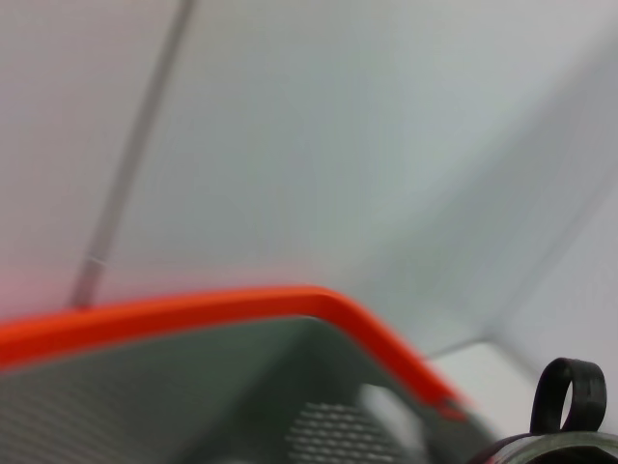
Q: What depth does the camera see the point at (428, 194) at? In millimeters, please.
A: 503 mm.
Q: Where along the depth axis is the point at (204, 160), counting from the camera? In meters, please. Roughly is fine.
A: Around 0.32 m.
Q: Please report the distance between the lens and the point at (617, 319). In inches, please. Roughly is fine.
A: Roughly 34 in from the viewpoint.
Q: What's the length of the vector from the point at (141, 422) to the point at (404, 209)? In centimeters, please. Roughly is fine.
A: Straight line: 26 cm.
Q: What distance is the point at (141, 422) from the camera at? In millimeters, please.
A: 402 mm.
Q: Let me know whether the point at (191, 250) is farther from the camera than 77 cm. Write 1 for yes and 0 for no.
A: 0
